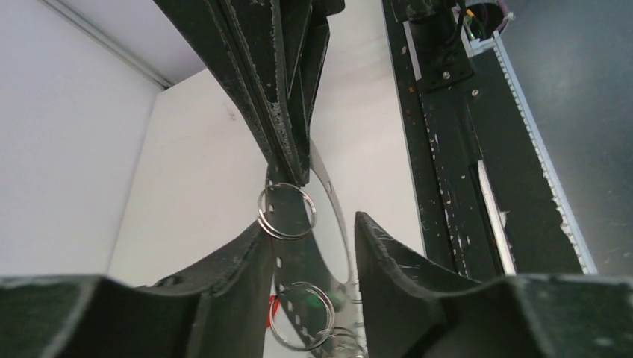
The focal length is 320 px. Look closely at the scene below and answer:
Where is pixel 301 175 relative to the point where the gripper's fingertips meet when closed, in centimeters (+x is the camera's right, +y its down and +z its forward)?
(-0.6, -2.0, -0.9)

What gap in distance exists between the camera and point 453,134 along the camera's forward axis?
450 mm

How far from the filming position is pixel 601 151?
13.98 inches

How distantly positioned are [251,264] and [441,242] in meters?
0.365

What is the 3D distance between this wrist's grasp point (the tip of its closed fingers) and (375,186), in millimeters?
345

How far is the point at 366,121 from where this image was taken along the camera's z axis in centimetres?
54.1

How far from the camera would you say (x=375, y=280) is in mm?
94

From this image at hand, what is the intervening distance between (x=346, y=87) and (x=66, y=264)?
0.679 meters

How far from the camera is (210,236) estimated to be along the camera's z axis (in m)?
0.613

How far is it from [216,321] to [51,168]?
2.720 feet

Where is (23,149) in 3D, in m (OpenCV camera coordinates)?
(-0.598, -0.062, 0.644)

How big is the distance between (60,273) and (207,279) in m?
0.782

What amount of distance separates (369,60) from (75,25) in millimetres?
751

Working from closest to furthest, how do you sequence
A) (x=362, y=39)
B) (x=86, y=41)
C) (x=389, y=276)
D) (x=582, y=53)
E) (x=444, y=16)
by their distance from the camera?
1. (x=389, y=276)
2. (x=582, y=53)
3. (x=444, y=16)
4. (x=362, y=39)
5. (x=86, y=41)

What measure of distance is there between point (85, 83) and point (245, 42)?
898 mm

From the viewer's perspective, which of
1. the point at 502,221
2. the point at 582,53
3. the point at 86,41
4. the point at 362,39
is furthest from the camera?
the point at 86,41

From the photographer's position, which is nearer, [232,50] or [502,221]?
[232,50]

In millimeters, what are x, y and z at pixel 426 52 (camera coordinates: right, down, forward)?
(177, -209, 521)

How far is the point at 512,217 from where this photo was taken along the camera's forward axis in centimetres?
37.2

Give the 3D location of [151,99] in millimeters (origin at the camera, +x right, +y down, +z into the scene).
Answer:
(-499, -242, 953)

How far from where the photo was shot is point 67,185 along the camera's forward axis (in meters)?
0.700

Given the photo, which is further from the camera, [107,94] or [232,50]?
[107,94]

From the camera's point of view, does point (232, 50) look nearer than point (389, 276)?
No

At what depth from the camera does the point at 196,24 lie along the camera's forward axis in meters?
0.106

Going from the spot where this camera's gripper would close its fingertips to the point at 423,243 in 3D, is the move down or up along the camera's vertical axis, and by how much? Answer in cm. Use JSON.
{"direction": "down", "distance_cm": 6.5}

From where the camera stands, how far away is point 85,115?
30.30 inches

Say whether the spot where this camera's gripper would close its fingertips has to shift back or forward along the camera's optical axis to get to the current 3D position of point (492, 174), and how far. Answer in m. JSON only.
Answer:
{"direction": "forward", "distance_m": 0.252}
